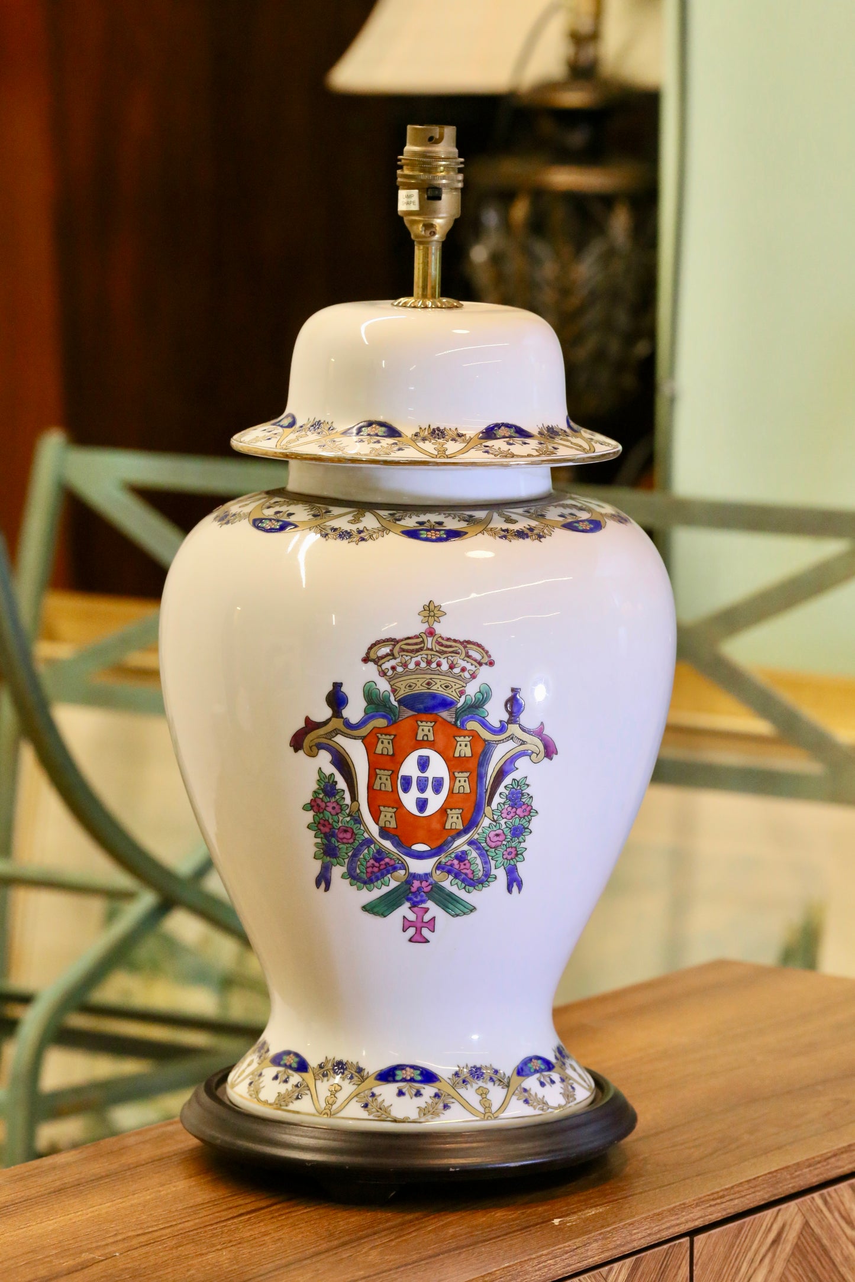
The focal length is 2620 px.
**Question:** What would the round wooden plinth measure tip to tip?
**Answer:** Looks like 22 cm.

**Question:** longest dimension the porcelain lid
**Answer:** I'd say 19 cm.

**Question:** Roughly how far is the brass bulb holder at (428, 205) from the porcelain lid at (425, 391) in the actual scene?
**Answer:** Best guess: 11 cm.

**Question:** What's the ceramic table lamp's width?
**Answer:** Maybe 24 cm.

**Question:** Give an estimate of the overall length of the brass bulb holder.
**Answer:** It's about 9 cm long.

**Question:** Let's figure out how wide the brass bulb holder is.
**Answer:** roughly 3 cm

